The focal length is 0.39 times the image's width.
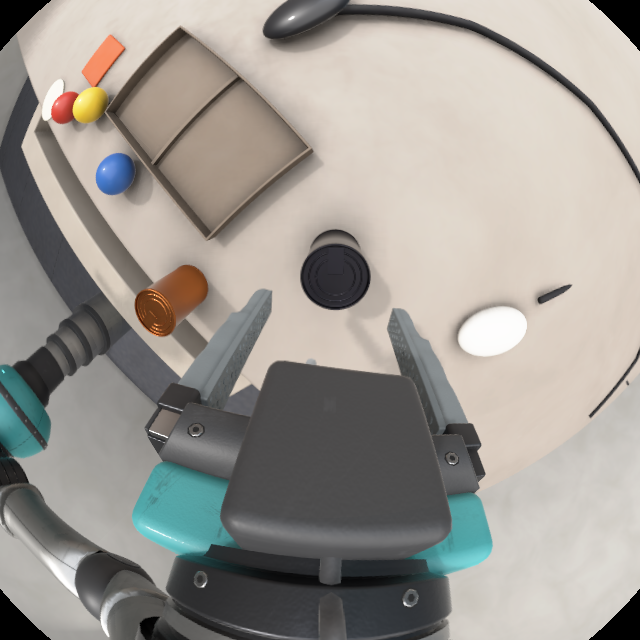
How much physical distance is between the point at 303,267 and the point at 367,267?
0.055 metres

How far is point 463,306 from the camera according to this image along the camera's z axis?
0.315 metres

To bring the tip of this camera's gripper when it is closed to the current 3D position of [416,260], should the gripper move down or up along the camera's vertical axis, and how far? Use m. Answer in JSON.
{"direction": "up", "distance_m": 0.067}

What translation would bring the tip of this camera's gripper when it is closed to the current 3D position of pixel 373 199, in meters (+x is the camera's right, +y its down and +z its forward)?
(0.053, -0.130, 0.091)

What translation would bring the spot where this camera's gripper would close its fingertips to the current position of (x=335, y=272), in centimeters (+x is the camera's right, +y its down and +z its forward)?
(0.6, -3.4, 4.6)

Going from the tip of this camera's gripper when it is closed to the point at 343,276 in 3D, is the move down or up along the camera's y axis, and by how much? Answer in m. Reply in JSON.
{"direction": "up", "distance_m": 0.031}

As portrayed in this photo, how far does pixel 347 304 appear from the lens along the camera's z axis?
23.0cm

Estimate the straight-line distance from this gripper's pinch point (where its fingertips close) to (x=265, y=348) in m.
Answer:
0.222

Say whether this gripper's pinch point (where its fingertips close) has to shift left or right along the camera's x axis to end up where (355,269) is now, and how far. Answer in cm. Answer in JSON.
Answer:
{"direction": "right", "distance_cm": 2.3}

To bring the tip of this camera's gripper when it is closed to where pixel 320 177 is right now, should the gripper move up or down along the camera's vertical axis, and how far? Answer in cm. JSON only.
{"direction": "up", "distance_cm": 15.3}

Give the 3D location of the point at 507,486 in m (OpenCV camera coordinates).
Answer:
(1.526, 1.355, 1.323)

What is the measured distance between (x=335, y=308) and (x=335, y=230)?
0.102m

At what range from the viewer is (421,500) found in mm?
26

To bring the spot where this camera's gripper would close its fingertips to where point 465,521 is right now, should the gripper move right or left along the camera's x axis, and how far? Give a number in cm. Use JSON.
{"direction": "right", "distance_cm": 2.5}

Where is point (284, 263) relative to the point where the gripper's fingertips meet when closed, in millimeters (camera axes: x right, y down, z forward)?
(-51, -63, 135)

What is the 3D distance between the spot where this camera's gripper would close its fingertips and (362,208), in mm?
160

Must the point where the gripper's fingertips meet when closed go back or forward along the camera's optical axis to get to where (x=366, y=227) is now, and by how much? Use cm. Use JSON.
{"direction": "forward", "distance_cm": 10.8}

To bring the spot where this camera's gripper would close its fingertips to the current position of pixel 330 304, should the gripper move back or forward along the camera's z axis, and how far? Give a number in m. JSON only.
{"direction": "forward", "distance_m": 0.063}

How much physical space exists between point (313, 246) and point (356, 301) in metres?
0.068

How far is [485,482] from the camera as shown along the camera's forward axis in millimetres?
607
